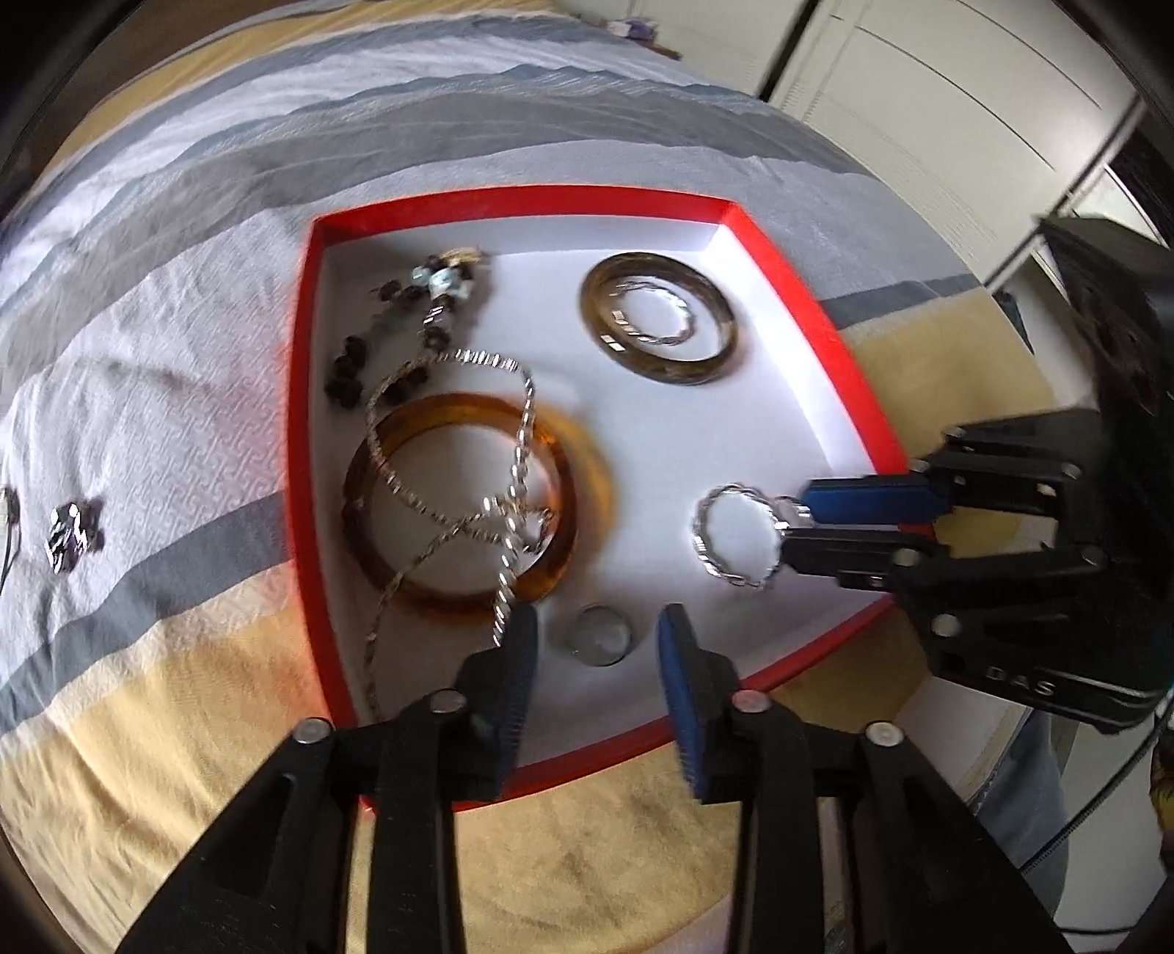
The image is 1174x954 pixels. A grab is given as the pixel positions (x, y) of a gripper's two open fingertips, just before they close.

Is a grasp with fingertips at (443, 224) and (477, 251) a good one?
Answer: Yes

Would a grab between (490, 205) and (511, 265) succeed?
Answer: Yes

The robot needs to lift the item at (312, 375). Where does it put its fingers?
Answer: [[281, 332], [361, 323]]

